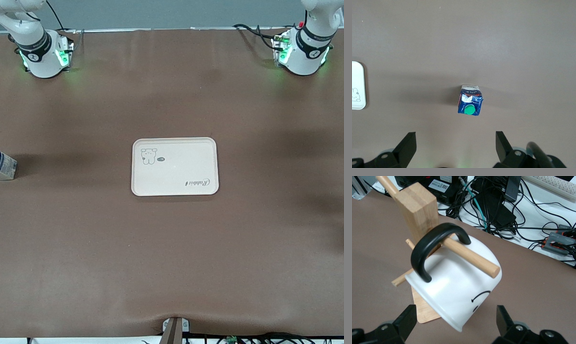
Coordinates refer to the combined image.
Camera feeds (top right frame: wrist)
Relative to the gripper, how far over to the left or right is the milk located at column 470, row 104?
For the milk located at column 470, row 104: 3.2 cm right.
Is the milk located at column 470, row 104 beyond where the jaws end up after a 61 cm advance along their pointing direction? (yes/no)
No.
